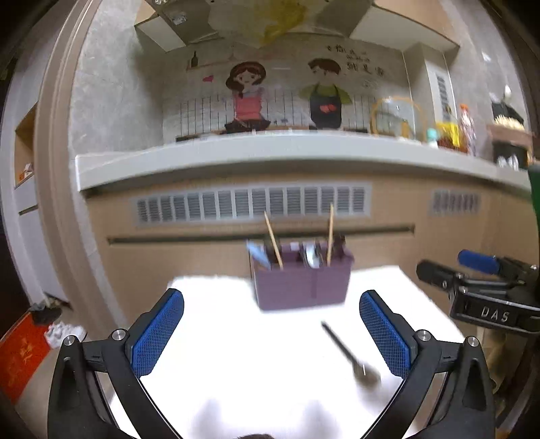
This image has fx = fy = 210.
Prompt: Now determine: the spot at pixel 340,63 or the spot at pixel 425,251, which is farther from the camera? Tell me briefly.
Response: I think the spot at pixel 340,63.

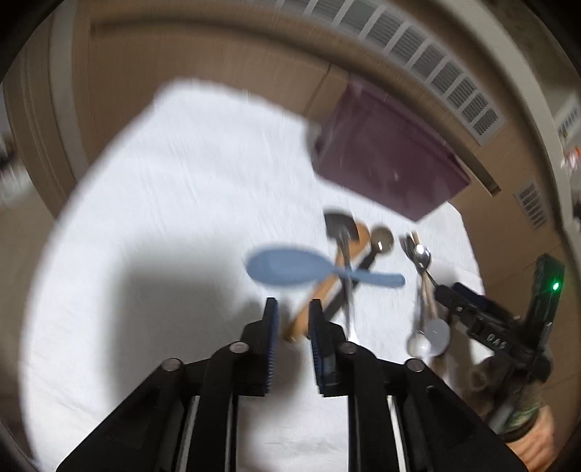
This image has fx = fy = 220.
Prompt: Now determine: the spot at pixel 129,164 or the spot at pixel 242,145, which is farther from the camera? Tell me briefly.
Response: I think the spot at pixel 242,145.

